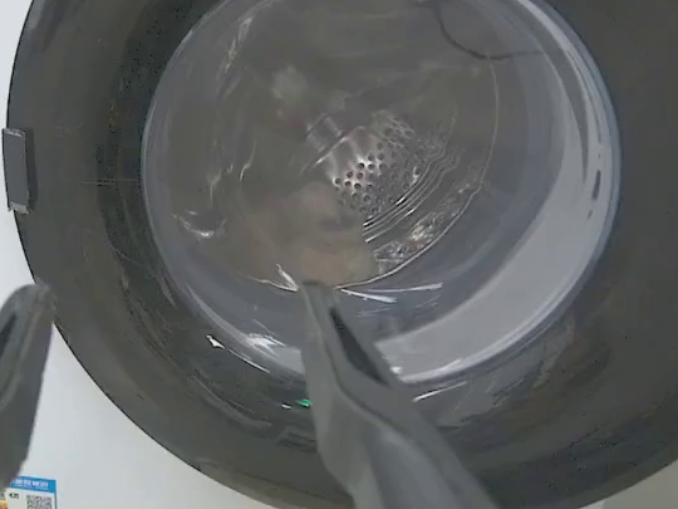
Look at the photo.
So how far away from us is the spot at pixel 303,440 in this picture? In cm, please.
Estimated at 51.0cm.
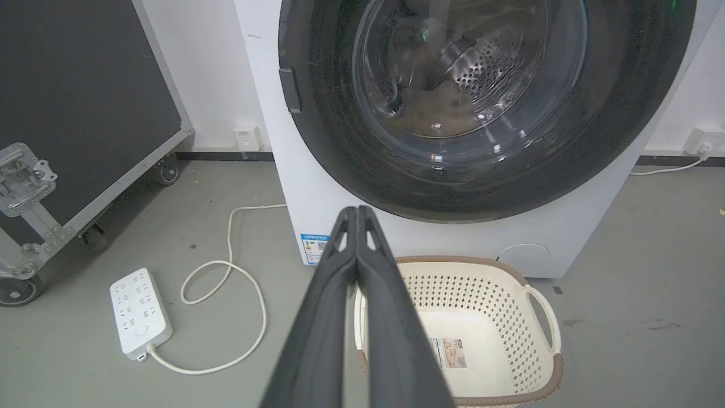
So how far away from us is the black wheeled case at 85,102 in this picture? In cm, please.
Estimated at 70.5cm.
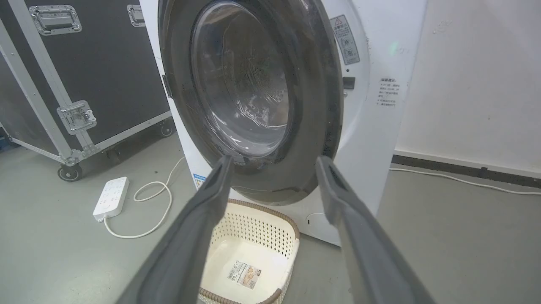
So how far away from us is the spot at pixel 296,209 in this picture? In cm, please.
Estimated at 58.7cm.
